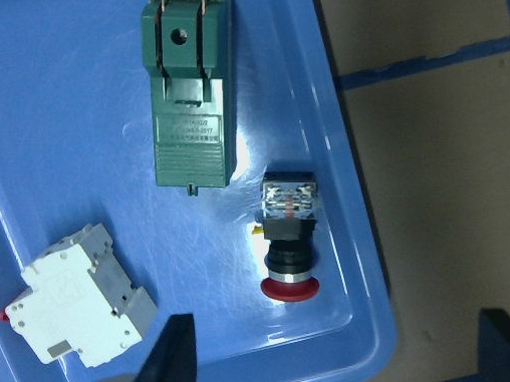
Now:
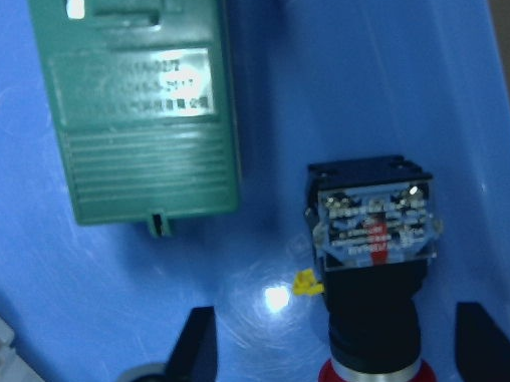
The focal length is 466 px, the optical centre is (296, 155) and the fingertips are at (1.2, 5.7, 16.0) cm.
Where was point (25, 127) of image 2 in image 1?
[134, 140]
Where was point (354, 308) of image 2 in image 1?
[277, 240]
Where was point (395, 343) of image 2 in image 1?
[296, 259]
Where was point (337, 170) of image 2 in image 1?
[276, 174]
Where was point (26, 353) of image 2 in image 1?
[116, 252]
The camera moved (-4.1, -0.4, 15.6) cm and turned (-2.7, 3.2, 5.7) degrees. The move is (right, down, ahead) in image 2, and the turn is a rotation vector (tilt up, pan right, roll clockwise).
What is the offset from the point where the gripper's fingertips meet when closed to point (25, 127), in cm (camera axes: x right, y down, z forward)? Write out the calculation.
Same point in image 1: (134, 140)
Lens distortion: small
Corrected for the turn = (134, 140) rotated by (2.7, -3.2, -5.7) degrees = (102, 135)
Disparity in x = 102 − 25 = 77 px
Pixels from centre = 102 − 296 = -194 px
Depth = (focal length × move right − pixels from centre × move ahead) ÷ disparity = (466 × (-4.1) − (-194) × 15.6) ÷ 77 = (-1910.6 − (-3026.4)) ÷ 77 = 1115.8 ÷ 77 = 14.5 cm
Right of the camera = (x − centre x) × depth ÷ focal length = (25 − 296) × 14.5 ÷ 466 = -8.4 cm
Down from the camera = (y − centre y) × depth ÷ focal length = (127 − 155) × 14.5 ÷ 466 = -0.9 cm
Offset = (right, down, depth) − fingertips = (-8.4, -0.9, 14.5) − (1.2, 5.7, 16.0) = (-9.6, -6.6, -1.5) cm
Between the fingers? no
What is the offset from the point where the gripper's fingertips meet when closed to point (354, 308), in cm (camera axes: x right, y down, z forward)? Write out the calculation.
Same point in image 1: (277, 240)
Lens distortion: small
Corrected for the turn = (277, 240) rotated by (2.7, -3.2, -5.7) degrees = (259, 221)
Disparity in x = 259 − 354 = -95 px
Pixels from centre = 259 − 296 = -37 px
Depth = (focal length × move right − pixels from centre × move ahead) ÷ disparity = (466 × (-4.1) − (-37) × 15.6) ÷ (-95) = (-1910.6 − (-577.2)) ÷ (-95) = -1333.4 ÷ (-95) = 14.0 cm
Right of the camera = (x − centre x) × depth ÷ focal length = (354 − 296) × 14.0 ÷ 466 = 1.7 cm
Down from the camera = (y − centre y) × depth ÷ focal length = (308 − 155) × 14.0 ÷ 466 = 4.6 cm
Offset = (right, down, depth) − fingertips = (1.7, 4.6, 14.0) − (1.2, 5.7, 16.0) = (0.5, -1.1, -2.0) cm
Between the fingers? maybe
